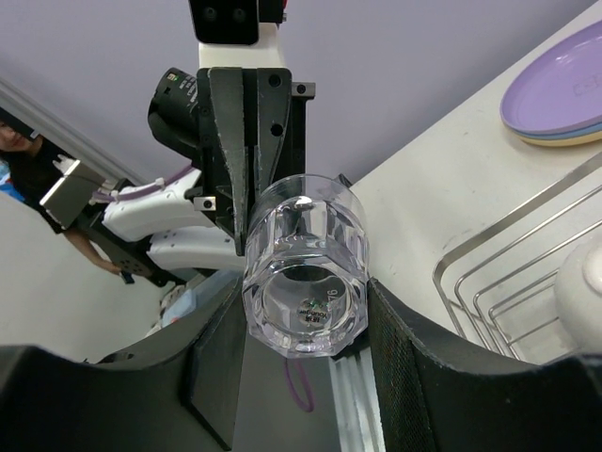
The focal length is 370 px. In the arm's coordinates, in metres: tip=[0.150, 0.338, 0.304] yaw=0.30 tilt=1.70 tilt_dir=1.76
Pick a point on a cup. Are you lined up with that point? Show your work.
Cup: pixel (306, 270)
Spot straight below the gripper: (305, 276)
Error right in the image ≈ 0.010 m
Error up in the image ≈ -0.011 m
Image right, in the arm's axes = (cos(yaw), sin(yaw)) = (cos(0.30), sin(0.30)) = (0.955, 0.296)
Image up, in the arm's axes = (-sin(yaw), cos(yaw)) = (-0.296, 0.955)
Move = error right * image right + error up * image up = 0.010 * (0.955, 0.296) + (-0.011) * (-0.296, 0.955) = (0.013, -0.008) m
Target = tip + move = (0.150, 0.338) + (0.013, -0.008) = (0.163, 0.330) m
Length of the move = sqrt(0.013^2 + (-0.008)^2) = 0.015 m
Lined up (within 0.02 m)? 0.015 < 0.02, so yes
